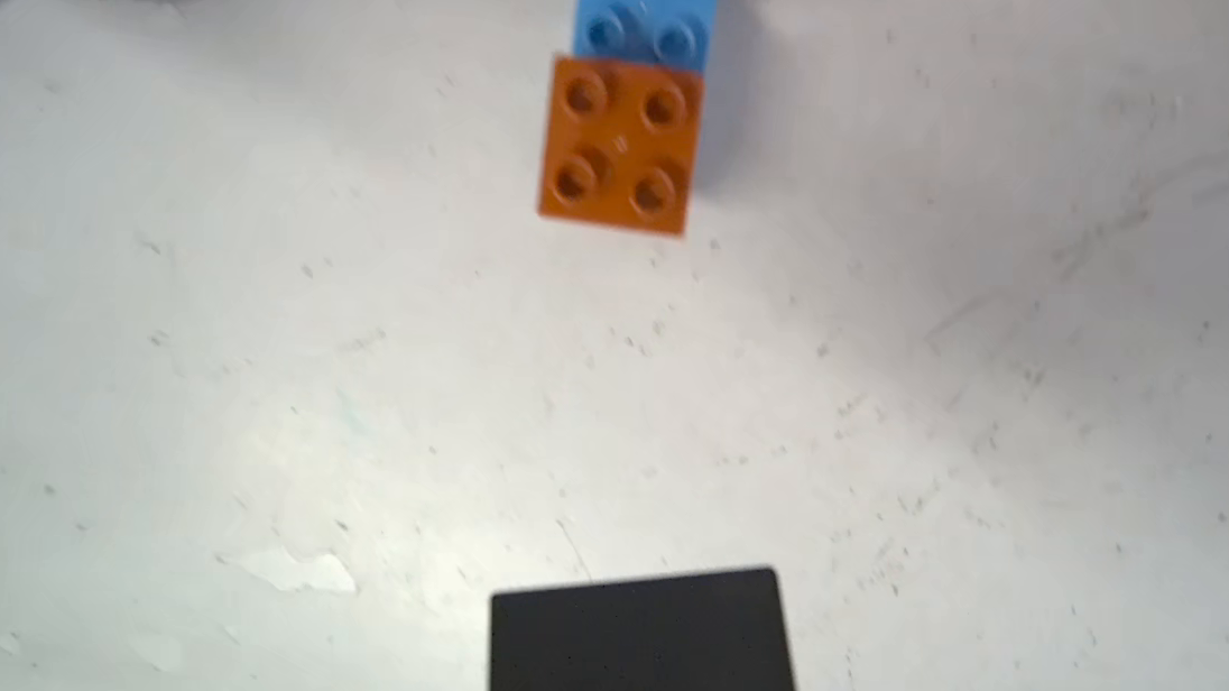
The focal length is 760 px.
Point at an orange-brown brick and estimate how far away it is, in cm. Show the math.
Location: (620, 154)
Endpoints: (547, 135), (694, 154)
Size in the image = sqrt((694 - 547)^2 + (154 - 135)^2) = 148 px
True size: about 3.1 cm
Depth = focal length * true size / size in the image = 760 * 3.1 / 148 = 15.9 cm
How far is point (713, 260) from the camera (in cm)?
19.7
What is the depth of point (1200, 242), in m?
0.19
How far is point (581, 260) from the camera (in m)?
0.20
